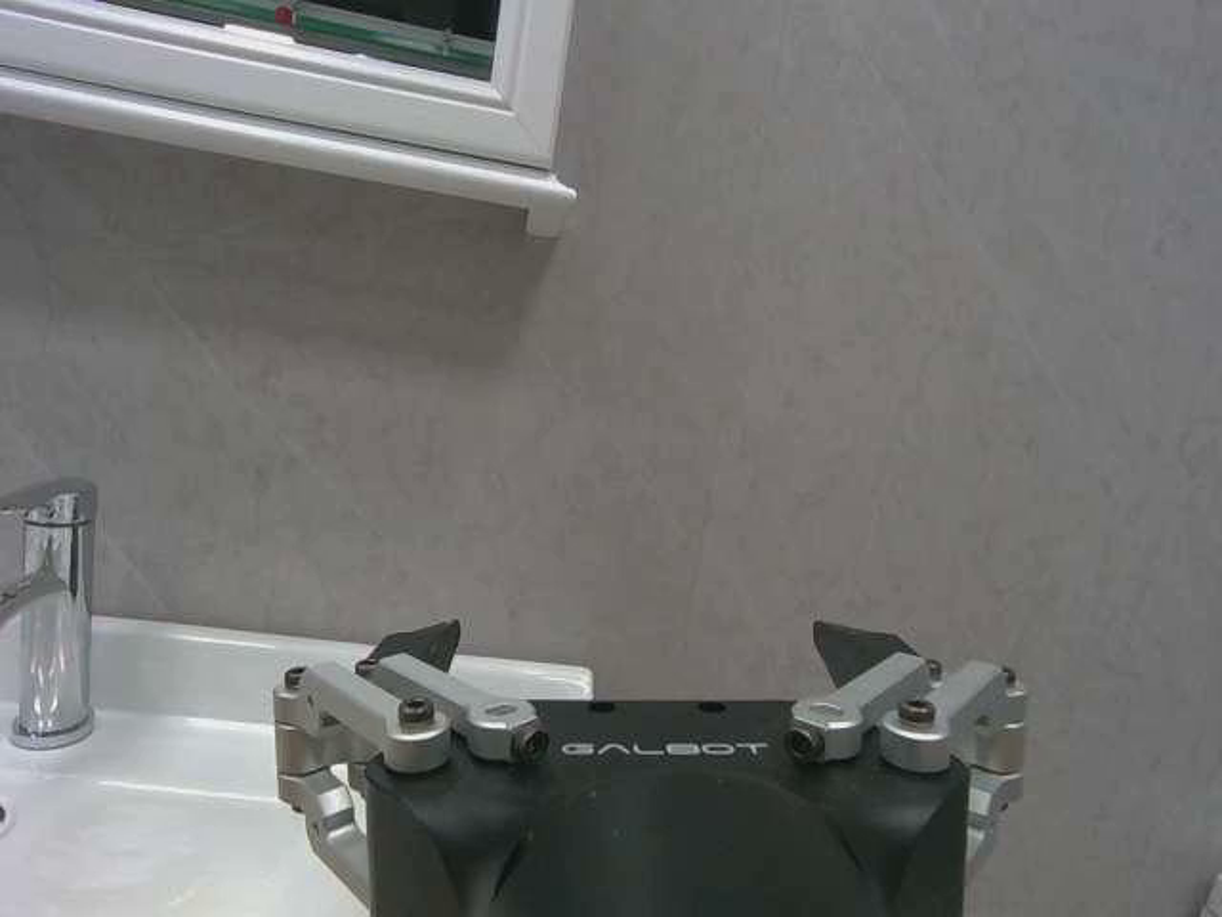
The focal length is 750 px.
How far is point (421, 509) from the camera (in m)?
0.628
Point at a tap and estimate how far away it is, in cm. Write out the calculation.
Location: (48, 597)
Edge pixels: (48, 482), (48, 747)
Span in the image = 747 − 482 = 265 px
Actual span ≈ 19.3 cm
Depth = focal length × actual span ÷ span in the image = 750 × 19.3 ÷ 265 = 54.6 cm
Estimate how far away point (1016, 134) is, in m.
0.653
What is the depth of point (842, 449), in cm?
66.9
